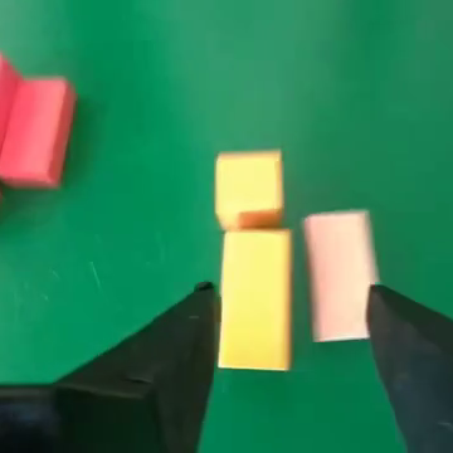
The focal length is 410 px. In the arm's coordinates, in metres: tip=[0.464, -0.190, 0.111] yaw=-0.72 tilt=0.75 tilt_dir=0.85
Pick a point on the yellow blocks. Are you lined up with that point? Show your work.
Yellow blocks: pixel (254, 296)
Going straight down, the gripper lands at: (283, 336)
Gap right in the picture ≈ -0.012 m
Gap up in the picture ≈ 0.016 m
Picture right, in the arm's axes = (cos(yaw), sin(yaw)) = (cos(-0.72), sin(-0.72)) = (0.752, -0.659)
Picture up, in the arm's axes = (-sin(yaw), cos(yaw)) = (0.659, 0.752)
Move = gap right * picture right + gap up * picture up = -0.012 * (0.752, -0.659) + 0.016 * (0.659, 0.752) = (0.002, 0.020) m
Target = tip + move = (0.464, -0.190) + (0.002, 0.020) = (0.466, -0.170) m
Length of the move = sqrt(0.002^2 + 0.020^2) = 0.02010 m
Lined up (within 0.02 m)? 0.02010 >= 0.02, so no
